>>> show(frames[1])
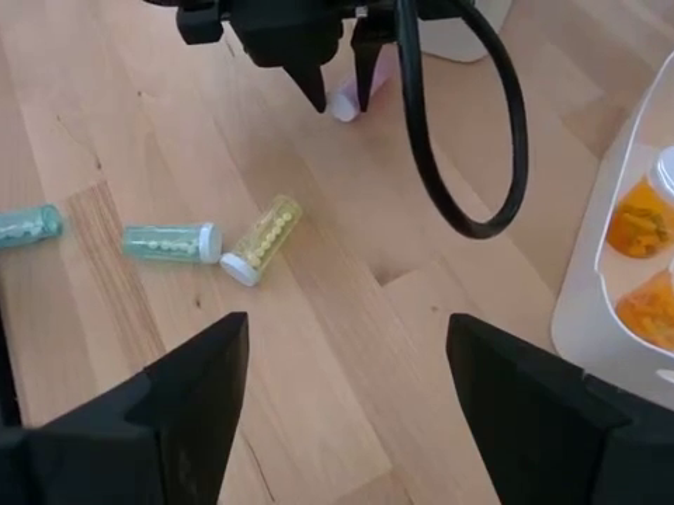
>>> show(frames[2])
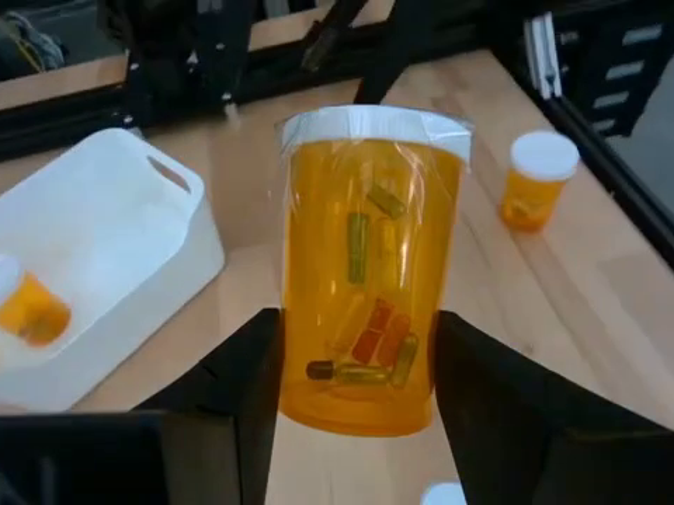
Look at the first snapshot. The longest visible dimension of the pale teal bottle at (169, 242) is 0.066 metres.
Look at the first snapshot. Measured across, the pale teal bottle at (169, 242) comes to 0.024 metres.
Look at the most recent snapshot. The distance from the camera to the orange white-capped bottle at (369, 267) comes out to 0.094 metres.
